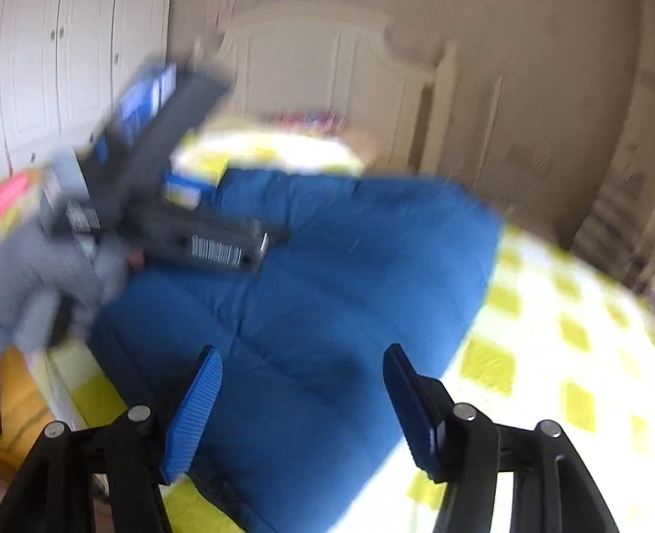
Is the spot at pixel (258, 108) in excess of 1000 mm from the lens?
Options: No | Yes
Yes

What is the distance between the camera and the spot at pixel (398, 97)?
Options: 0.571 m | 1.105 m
1.105 m

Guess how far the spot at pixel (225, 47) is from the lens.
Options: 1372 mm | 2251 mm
1372 mm

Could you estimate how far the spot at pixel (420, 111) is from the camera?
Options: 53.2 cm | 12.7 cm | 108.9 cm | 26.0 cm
108.9 cm

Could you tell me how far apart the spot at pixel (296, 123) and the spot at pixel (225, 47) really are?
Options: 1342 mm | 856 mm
856 mm

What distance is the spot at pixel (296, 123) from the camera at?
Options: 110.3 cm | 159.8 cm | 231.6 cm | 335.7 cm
110.3 cm

